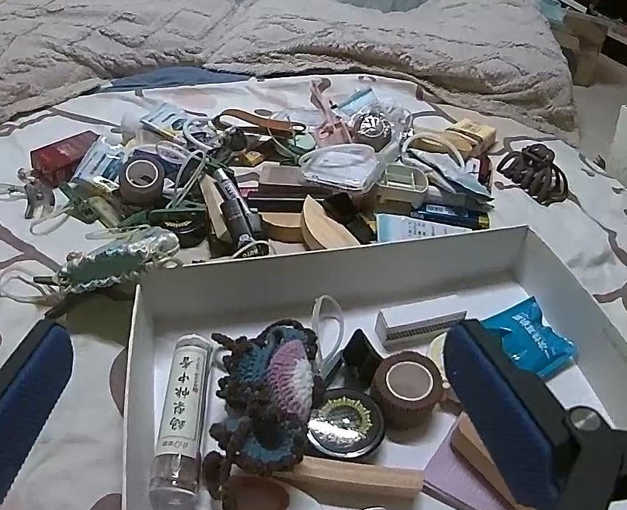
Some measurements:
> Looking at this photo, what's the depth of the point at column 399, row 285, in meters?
The point at column 399, row 285 sits 0.347 m from the camera.
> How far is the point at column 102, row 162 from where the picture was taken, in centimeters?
The distance from the camera to the point at column 102, row 162 is 42.4 cm.
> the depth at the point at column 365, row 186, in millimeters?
The estimated depth of the point at column 365, row 186 from the camera is 414 mm.
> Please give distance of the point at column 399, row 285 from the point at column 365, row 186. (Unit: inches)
A string stretched from the point at column 399, row 285 to the point at column 365, row 186 would measure 4.4 in.
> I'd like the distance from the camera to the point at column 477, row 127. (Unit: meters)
Measured from the camera, the point at column 477, row 127 is 0.584 m away.
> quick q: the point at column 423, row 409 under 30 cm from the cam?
Yes.
